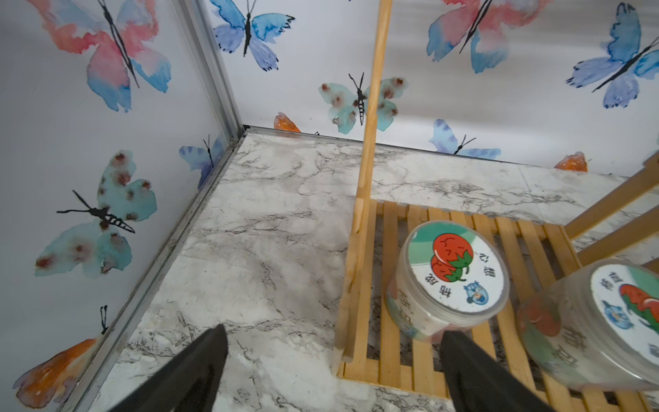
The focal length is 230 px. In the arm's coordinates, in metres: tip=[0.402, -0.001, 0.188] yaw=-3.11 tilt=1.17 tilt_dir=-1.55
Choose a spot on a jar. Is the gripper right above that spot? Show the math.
Jar: pixel (589, 322)
Going straight down, the gripper lands at: (327, 385)
Error right in the image ≈ 0.194 m
Error up in the image ≈ 0.028 m
Image right, in the arm's axes = (cos(yaw), sin(yaw)) = (cos(-3.11), sin(-3.11)) = (-1.000, -0.032)
Image up, in the arm's axes = (-sin(yaw), cos(yaw)) = (0.032, -1.000)
Move = error right × image right + error up × image up = 0.194 × (-1.000, -0.032) + 0.028 × (0.032, -1.000) = (-0.193, -0.034) m
New position = tip + move = (0.402, -0.001) + (-0.193, -0.034) = (0.209, -0.035) m
Distance to move = √((-0.193)² + (-0.034)²) = 0.196 m
Lined up (within 0.02 m)? 0.196 ≥ 0.02, so no
